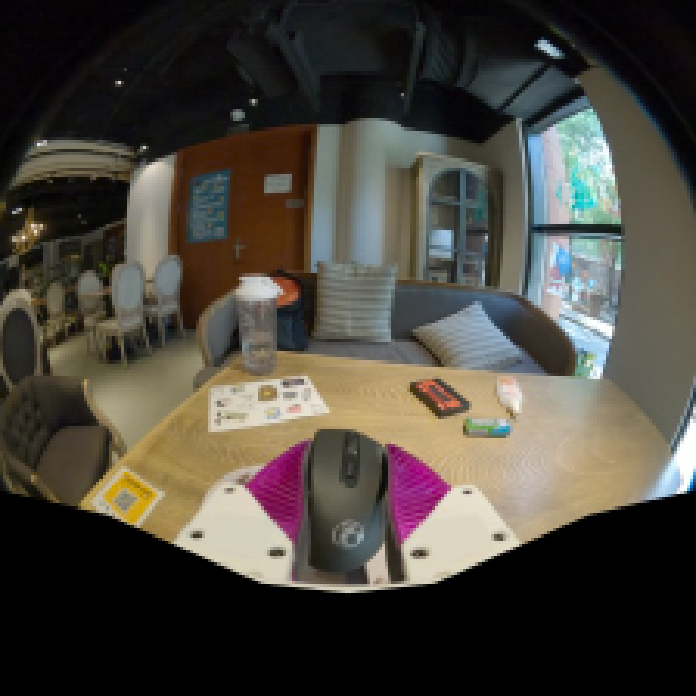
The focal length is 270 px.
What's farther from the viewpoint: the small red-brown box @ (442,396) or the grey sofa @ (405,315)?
the grey sofa

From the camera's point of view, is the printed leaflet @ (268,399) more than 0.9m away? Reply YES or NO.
NO

